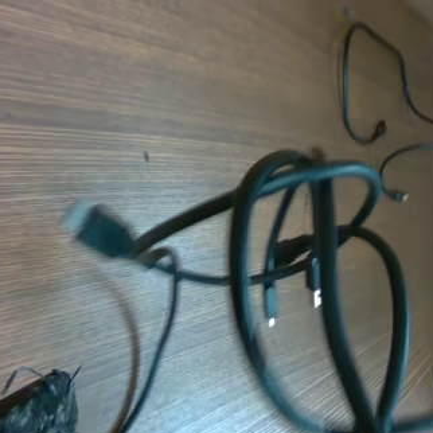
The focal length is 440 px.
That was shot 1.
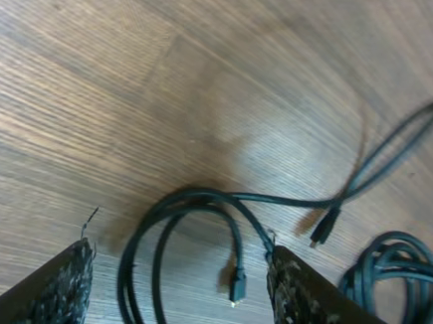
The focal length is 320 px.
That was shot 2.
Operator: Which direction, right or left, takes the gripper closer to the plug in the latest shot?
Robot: Right
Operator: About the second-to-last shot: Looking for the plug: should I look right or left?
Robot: Left
